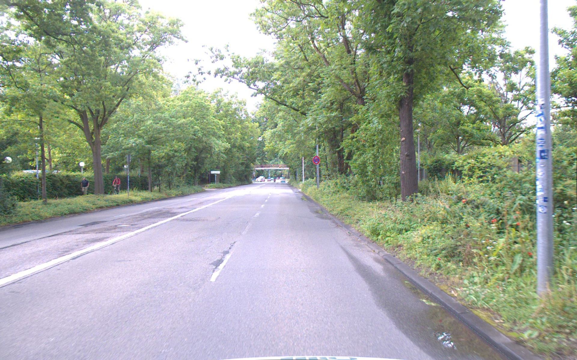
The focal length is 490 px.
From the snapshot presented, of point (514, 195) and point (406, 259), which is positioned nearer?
point (514, 195)

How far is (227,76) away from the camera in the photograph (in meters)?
37.5

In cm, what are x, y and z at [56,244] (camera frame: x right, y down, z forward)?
(-559, 153, 1146)

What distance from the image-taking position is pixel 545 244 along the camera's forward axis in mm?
6150

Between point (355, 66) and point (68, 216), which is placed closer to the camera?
point (355, 66)

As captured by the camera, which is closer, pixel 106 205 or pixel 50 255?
pixel 50 255

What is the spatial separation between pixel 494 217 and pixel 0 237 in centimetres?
1363

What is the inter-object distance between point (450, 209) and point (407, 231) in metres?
3.09

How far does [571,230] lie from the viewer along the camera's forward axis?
5845mm

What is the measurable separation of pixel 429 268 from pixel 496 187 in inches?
59.8

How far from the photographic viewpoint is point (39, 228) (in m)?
16.8

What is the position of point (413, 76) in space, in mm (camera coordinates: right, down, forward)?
(3004, -2393, 12067)

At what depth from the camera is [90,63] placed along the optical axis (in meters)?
19.6

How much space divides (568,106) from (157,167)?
111ft

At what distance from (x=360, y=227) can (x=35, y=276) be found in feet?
27.4

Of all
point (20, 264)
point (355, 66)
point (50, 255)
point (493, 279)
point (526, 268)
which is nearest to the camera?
point (526, 268)

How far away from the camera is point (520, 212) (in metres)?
6.46

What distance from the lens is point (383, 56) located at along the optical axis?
11563mm

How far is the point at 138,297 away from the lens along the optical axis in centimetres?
622

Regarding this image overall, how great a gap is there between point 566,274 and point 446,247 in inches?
95.3

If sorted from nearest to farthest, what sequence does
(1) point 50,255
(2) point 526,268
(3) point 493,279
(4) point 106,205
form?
(2) point 526,268, (3) point 493,279, (1) point 50,255, (4) point 106,205

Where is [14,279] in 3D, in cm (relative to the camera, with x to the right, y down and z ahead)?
(-415, 146, 723)

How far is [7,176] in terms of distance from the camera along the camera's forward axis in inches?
756
